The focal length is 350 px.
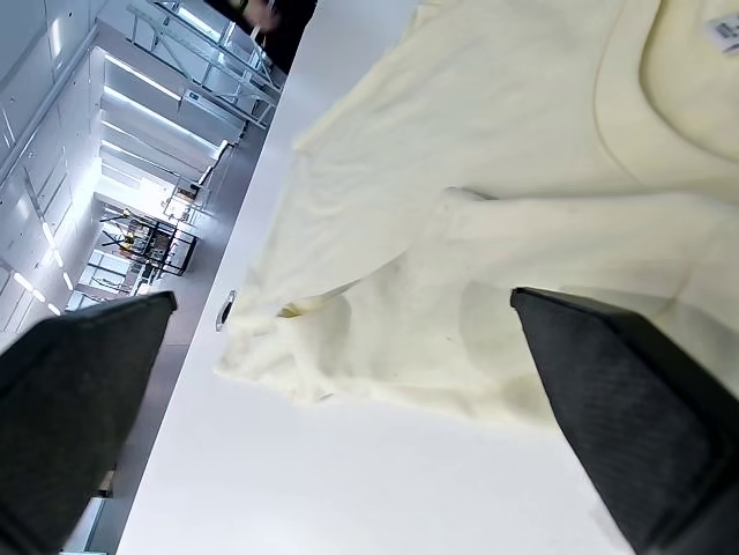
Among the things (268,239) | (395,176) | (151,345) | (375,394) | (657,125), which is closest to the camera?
(151,345)

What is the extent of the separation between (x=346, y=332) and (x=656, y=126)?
0.563ft

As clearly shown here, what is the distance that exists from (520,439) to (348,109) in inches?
16.06

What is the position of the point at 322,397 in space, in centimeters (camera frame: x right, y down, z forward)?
(-2.8, 6.6, 21.9)

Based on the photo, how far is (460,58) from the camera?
26.5 cm

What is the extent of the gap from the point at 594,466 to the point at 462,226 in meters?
0.120

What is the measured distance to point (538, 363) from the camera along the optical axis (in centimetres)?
8.6

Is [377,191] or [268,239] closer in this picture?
[377,191]

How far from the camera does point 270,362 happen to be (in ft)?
1.031

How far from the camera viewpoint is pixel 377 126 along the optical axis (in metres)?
0.343

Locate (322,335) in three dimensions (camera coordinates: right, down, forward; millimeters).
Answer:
(-29, 29, 232)

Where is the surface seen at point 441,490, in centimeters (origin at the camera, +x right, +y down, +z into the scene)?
(2.8, 7.5, 13.2)

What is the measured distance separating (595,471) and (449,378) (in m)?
0.079

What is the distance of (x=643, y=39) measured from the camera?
5.45 inches

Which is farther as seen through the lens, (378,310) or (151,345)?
(378,310)

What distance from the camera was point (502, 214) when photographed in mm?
152

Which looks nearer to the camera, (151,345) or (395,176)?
(151,345)

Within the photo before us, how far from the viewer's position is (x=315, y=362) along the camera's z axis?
22.7 cm

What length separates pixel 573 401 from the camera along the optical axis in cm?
7.2

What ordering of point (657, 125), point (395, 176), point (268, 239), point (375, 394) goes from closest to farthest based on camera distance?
1. point (657, 125)
2. point (375, 394)
3. point (395, 176)
4. point (268, 239)

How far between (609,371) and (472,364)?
79 millimetres

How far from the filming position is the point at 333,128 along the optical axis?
0.437 metres

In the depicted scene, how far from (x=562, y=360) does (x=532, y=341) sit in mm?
13
